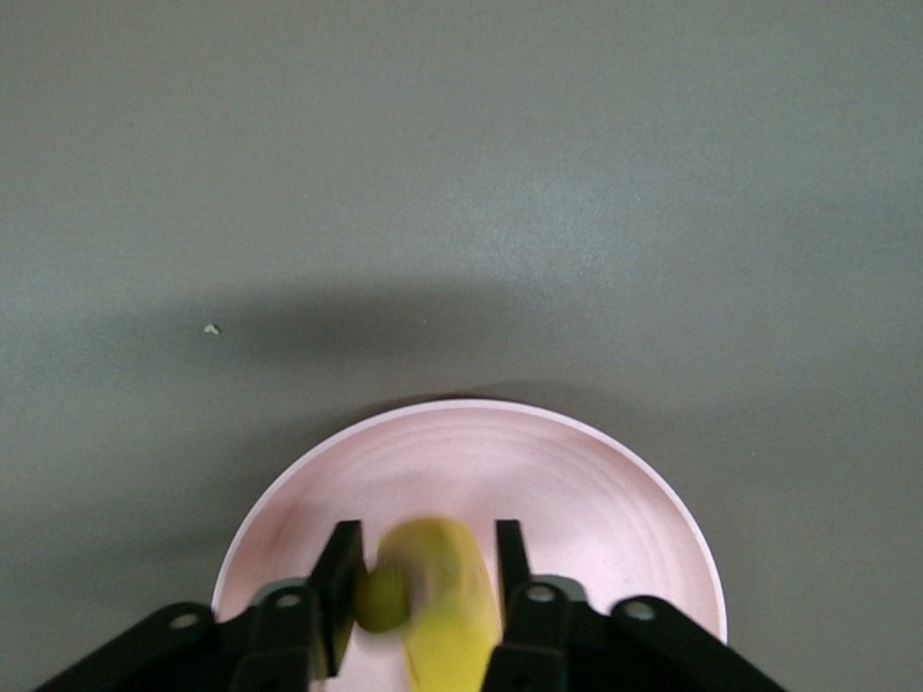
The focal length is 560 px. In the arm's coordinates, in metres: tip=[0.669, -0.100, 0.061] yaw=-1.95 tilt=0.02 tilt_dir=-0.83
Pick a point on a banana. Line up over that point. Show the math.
Banana: at (427, 584)
Spot straight below the gripper: (428, 549)
Offset right in the picture ≈ 0.000 m
Offset up in the picture ≈ -0.006 m
Picture right, in the arm's axes = (cos(yaw), sin(yaw)) = (cos(-1.95), sin(-1.95)) = (-0.370, -0.929)
Picture up, in the arm's axes = (-sin(yaw), cos(yaw)) = (0.929, -0.370)
Move = offset right × picture right + offset up × picture up = 0.000 × (-0.370, -0.929) + (-0.006) × (0.929, -0.370) = (-0.006, 0.002) m
Target = tip + move = (0.669, -0.100) + (-0.006, 0.002) = (0.663, -0.098) m
Length of the move = √((-0.006)² + 0.002²) = 0.006 m
Lined up before the move (within 0.02 m)? 0.006 < 0.02, so yes
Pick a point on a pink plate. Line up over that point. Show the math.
Pink plate: at (479, 462)
Spot straight below the gripper: (428, 549)
Offset right in the picture ≈ 0.018 m
Offset up in the picture ≈ 0.009 m
Picture right, in the arm's axes = (cos(yaw), sin(yaw)) = (cos(-1.95), sin(-1.95)) = (-0.370, -0.929)
Picture up, in the arm's axes = (-sin(yaw), cos(yaw)) = (0.929, -0.370)
Move = offset right × picture right + offset up × picture up = 0.018 × (-0.370, -0.929) + 0.009 × (0.929, -0.370) = (0.002, -0.020) m
Target = tip + move = (0.669, -0.100) + (0.002, -0.020) = (0.671, -0.120) m
Length of the move = √(0.002² + (-0.020)²) = 0.02010 m
Lined up before the move (within 0.02 m)? 0.02010 ≥ 0.02, so no
